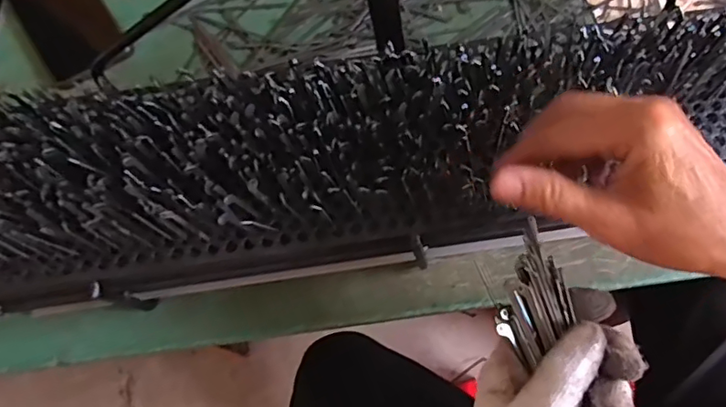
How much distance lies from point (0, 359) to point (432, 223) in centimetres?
35.7

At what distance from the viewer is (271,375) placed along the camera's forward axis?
1.026 meters

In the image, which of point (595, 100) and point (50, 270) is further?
point (50, 270)

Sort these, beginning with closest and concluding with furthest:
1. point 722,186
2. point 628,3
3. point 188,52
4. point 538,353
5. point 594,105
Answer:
1. point 722,186
2. point 594,105
3. point 538,353
4. point 628,3
5. point 188,52

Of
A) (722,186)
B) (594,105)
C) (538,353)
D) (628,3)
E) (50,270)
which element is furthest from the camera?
(628,3)

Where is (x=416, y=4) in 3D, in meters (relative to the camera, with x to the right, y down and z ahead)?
(0.056, -0.197, 0.544)

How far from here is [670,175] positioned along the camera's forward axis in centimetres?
22.2

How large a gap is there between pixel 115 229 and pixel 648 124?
1.056ft

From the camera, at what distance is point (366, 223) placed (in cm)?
36.6

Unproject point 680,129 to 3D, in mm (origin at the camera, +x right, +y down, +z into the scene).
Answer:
(142, -33, 227)

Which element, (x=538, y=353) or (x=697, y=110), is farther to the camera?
(x=697, y=110)

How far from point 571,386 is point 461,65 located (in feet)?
0.678

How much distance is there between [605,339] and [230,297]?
0.309 m

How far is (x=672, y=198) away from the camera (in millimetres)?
223

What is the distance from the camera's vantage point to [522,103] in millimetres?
333

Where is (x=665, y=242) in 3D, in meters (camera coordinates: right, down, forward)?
(0.135, 0.017, 0.228)

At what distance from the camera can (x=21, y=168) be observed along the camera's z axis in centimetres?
38.3

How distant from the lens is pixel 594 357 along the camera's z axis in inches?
10.24

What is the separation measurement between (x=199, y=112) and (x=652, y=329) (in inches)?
17.17

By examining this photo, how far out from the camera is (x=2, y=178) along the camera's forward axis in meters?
0.385

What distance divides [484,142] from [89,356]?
13.54 inches

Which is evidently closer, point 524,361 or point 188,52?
point 524,361

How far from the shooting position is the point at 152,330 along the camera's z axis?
0.462 metres
